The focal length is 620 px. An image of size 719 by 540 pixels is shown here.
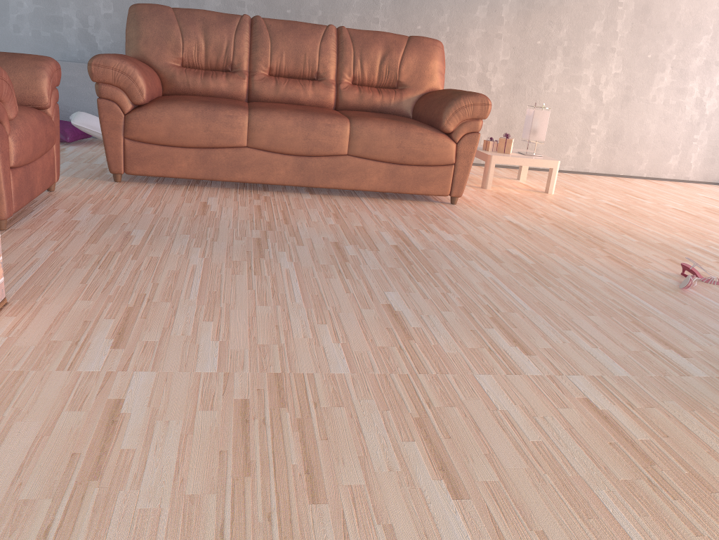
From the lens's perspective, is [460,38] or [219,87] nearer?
[219,87]

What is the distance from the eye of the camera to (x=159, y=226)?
8.68 feet

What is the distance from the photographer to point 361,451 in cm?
126

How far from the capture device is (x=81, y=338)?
5.26 ft

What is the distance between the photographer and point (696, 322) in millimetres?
2211

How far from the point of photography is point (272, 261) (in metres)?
2.37

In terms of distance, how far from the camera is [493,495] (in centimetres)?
117

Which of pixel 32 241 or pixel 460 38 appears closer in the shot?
pixel 32 241

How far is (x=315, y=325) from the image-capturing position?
1.83 meters

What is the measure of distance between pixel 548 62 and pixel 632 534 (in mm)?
4897

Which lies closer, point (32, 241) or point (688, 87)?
point (32, 241)

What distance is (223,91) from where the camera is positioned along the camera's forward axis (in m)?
3.84

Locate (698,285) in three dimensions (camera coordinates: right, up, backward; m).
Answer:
(1.45, -0.06, -2.66)

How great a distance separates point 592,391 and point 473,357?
0.32 meters

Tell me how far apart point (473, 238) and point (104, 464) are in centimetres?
219

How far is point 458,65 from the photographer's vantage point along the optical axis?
519cm

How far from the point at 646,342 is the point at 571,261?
861mm

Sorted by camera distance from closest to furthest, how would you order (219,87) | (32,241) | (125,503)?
(125,503) < (32,241) < (219,87)

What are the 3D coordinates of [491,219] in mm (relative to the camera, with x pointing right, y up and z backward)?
(735, 284, -3478)

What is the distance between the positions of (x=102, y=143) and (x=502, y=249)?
10.2 ft

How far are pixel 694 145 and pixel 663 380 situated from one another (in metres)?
4.90

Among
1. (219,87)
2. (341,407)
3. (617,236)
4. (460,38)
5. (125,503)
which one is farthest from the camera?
(460,38)

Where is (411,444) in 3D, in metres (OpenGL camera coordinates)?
(0.11, -0.37, -1.30)
